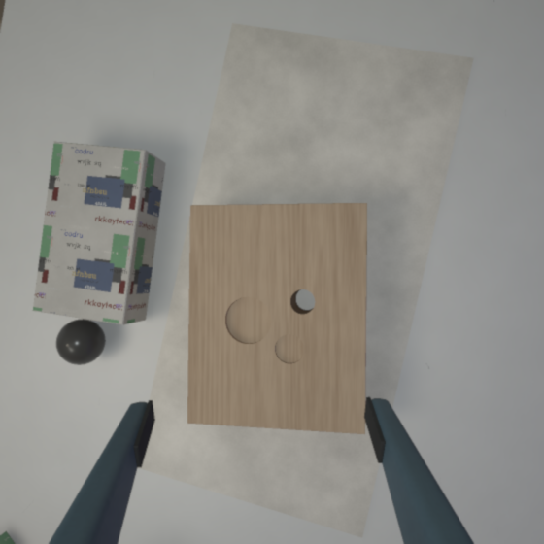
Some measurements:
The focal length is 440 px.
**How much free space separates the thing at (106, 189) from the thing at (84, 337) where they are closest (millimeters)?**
5

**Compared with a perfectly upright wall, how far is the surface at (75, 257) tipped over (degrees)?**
90

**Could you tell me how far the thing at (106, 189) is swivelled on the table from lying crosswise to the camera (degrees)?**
83

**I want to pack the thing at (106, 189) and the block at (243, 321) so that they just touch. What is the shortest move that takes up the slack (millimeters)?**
48

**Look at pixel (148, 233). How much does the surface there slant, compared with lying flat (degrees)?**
90

